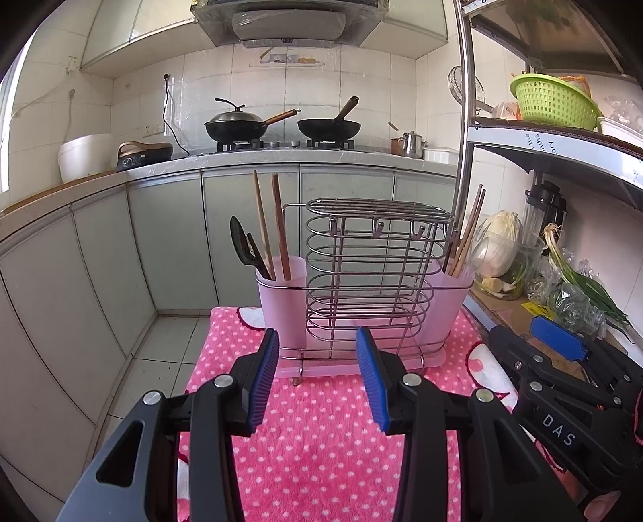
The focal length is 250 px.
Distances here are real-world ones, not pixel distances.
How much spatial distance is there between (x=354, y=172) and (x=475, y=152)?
60.6 cm

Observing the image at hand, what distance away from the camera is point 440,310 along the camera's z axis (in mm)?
297

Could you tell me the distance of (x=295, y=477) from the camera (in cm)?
20.5

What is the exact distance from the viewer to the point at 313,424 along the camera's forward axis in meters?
0.273

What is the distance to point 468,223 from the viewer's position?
0.293 m

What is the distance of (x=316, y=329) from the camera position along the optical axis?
0.375 meters

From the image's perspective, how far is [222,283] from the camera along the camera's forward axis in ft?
3.600

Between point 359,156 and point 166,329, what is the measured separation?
1.217 meters

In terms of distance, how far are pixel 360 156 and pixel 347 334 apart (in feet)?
2.573

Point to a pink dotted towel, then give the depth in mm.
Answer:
[321,433], 261 mm

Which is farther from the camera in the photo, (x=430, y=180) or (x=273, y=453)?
(x=430, y=180)

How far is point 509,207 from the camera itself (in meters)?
0.744

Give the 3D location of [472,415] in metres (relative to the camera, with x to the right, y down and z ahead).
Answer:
(0.051, 0.048, 0.061)

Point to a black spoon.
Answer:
(240,245)

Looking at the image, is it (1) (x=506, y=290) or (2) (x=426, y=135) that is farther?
(2) (x=426, y=135)

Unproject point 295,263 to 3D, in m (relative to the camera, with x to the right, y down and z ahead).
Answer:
(-0.028, -0.010, 0.294)

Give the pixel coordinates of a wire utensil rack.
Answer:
[361, 276]

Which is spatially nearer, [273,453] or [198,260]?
[273,453]

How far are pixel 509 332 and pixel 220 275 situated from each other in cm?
111.6

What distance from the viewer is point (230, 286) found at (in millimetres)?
1111
